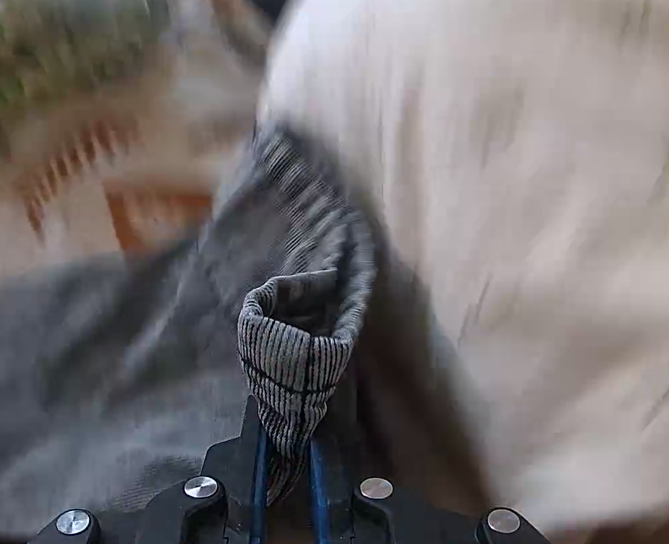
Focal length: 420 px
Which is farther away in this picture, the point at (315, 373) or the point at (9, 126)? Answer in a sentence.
The point at (9, 126) lies farther out.
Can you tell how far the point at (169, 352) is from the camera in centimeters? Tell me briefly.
About 15.7 centimeters from the camera.
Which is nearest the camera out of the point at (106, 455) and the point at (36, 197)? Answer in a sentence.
It's the point at (106, 455).
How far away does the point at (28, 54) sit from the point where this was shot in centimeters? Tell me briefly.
Somewhere near 36.0 centimeters.
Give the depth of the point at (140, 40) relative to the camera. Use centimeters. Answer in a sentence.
The depth is 43.1 centimeters.
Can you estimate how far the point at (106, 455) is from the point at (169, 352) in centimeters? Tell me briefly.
Estimated: 5.0 centimeters.
